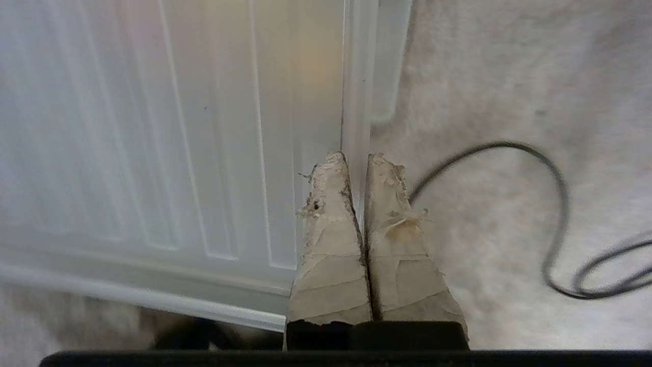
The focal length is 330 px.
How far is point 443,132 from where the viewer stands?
1.278 ft

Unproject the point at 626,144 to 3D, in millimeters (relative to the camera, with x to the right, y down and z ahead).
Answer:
(381, -53, 412)

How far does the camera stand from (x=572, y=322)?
0.587 metres

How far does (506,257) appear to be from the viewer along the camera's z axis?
49.0 centimetres

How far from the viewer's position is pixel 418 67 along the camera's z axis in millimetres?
354

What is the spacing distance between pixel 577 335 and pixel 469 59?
582mm

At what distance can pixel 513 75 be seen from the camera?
36.2 centimetres

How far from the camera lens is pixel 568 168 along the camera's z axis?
42.1 centimetres

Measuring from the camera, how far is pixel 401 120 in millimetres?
381

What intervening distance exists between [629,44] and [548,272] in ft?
1.111

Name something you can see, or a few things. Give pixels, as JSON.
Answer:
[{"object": "panel", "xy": [153, 153]}]

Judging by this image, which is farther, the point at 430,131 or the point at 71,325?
the point at 71,325

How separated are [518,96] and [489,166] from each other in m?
0.089

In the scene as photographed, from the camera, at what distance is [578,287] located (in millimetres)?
548

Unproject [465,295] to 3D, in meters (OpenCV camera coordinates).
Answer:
(0.225, 0.178, 0.528)

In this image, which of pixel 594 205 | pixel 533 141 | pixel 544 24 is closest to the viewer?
pixel 544 24

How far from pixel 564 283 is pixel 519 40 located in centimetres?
41.7

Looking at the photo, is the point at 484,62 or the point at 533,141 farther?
the point at 533,141
